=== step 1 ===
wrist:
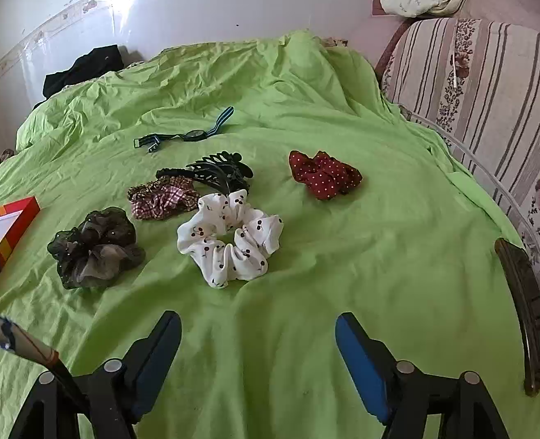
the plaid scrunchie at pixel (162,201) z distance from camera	27.1 centimeters
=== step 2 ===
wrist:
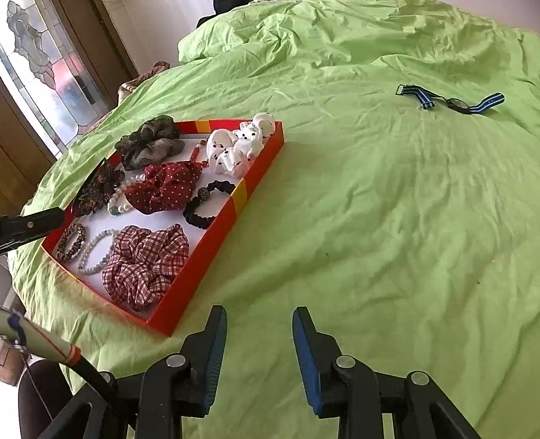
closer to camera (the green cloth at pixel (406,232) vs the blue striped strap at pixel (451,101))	The green cloth
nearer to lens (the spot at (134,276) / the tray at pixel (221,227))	The spot at (134,276)
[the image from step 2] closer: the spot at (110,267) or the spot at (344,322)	The spot at (344,322)
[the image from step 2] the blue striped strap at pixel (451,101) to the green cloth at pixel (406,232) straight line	33.1 centimeters
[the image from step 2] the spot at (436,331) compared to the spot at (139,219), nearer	The spot at (436,331)
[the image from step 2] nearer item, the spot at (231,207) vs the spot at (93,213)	The spot at (231,207)
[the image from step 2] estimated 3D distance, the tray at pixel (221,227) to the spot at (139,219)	11.9 centimeters
